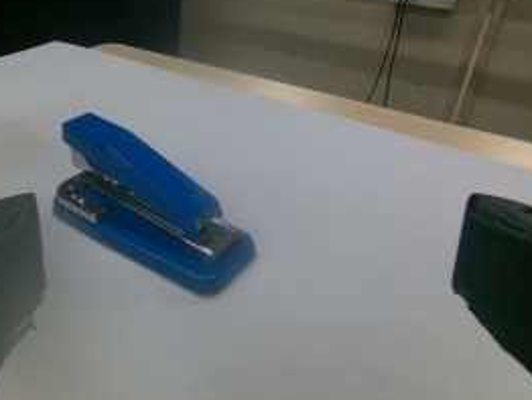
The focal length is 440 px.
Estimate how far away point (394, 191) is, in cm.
31.3
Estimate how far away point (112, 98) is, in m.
0.456
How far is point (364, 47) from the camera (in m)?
1.424
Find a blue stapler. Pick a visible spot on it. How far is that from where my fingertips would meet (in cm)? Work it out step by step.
Where the fingertips would meet: at (241, 206), depth ≈ 11.2 cm
Blue stapler: at (133, 204), depth ≈ 26.0 cm
Forward = object depth − fingertip depth = 26.0 − 11.2 = 14.8 cm
Right of the fingertips ≈ -5.2 cm
Down from the fingertips ≈ 0.8 cm
Distance = √(forward² + right² + down²) = √(14.8² + (-5.2)² + 0.8²) = 15.7 cm
